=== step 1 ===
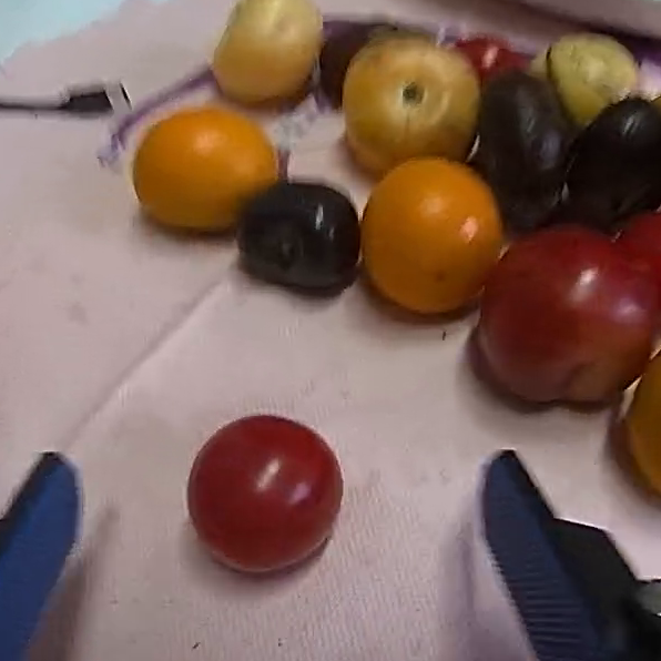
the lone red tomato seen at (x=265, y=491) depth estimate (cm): 12.2
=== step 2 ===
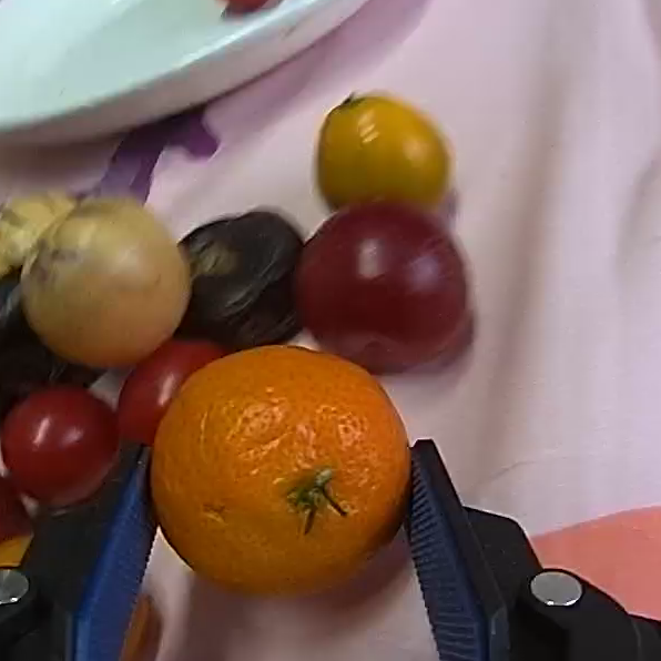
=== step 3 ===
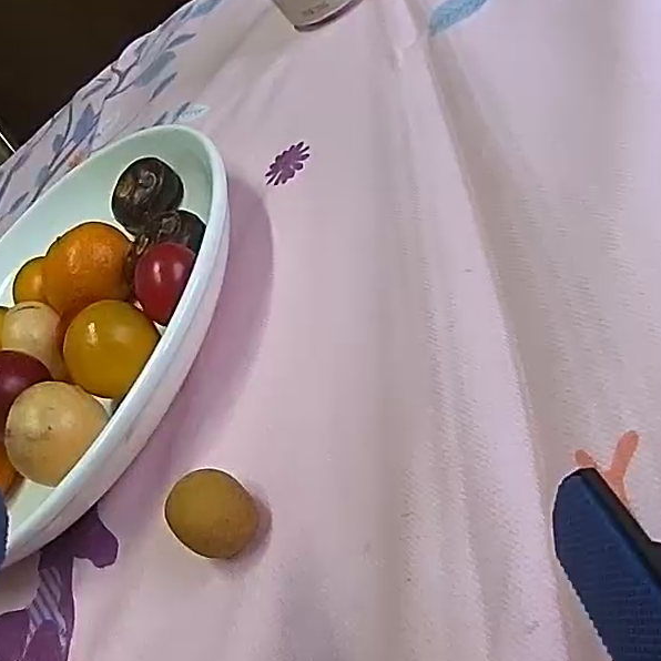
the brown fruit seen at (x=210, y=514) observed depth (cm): 18.9
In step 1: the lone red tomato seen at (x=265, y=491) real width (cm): 2.9
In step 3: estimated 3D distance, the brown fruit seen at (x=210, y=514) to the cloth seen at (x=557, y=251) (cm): 12.3
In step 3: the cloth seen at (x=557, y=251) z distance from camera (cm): 18.0
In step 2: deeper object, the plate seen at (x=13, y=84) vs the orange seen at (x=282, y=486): plate
